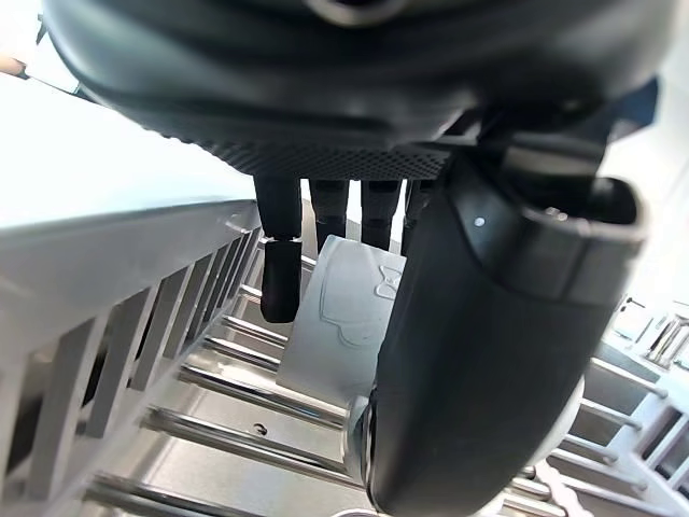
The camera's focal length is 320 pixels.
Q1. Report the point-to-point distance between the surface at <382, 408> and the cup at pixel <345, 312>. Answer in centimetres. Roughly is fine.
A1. ~4cm

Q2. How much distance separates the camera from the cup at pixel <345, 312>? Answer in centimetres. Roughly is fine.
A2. ~11cm

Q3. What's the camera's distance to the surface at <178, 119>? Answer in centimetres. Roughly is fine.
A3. ~5cm

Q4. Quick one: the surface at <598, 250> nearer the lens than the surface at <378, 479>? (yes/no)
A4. yes

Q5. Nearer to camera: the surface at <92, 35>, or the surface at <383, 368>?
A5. the surface at <92, 35>

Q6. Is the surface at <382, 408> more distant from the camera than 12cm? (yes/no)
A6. no

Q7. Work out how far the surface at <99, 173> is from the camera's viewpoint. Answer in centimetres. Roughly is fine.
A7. ~8cm

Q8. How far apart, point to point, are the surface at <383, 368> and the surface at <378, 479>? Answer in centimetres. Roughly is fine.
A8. ~3cm

